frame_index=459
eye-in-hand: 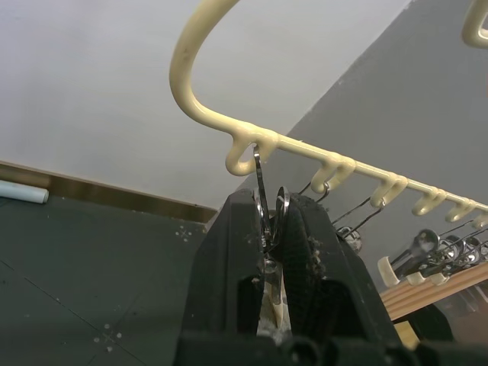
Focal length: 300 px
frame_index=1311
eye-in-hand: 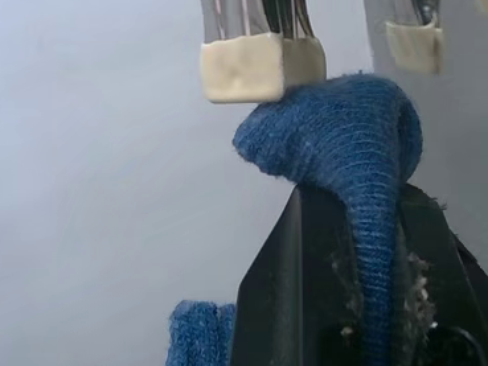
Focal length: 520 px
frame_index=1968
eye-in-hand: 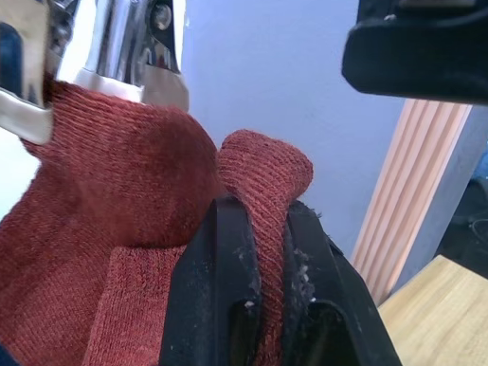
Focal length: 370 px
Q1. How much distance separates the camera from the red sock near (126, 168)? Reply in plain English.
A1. From the lens, the red sock near (126, 168) is about 9.8 centimetres away.

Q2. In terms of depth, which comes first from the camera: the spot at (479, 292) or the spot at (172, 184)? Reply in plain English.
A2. Comparing the spot at (479, 292) with the spot at (172, 184), the nearer to the camera is the spot at (172, 184).

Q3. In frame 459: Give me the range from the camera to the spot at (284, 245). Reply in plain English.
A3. The picture puts the spot at (284, 245) at a depth of 8.7 centimetres.

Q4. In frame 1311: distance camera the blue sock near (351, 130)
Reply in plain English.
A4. The camera is separated from the blue sock near (351, 130) by 8.1 centimetres.

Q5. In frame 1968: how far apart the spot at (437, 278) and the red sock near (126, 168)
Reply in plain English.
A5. The 3D distance between the spot at (437, 278) and the red sock near (126, 168) comes to 36.8 centimetres.

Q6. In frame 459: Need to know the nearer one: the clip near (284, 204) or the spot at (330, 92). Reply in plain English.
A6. Comparing the clip near (284, 204) and the spot at (330, 92), the smaller distance from the camera belongs to the clip near (284, 204).

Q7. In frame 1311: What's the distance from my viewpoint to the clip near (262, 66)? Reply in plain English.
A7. The distance between the lens and the clip near (262, 66) is 9.6 centimetres.

